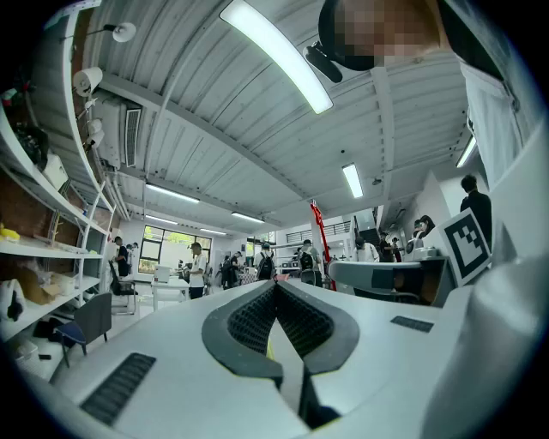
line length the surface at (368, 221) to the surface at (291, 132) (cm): 877
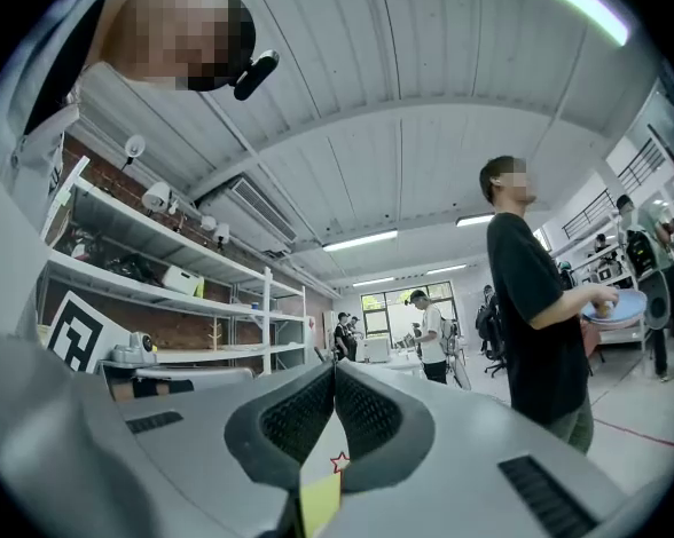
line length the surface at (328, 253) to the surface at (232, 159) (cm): 271
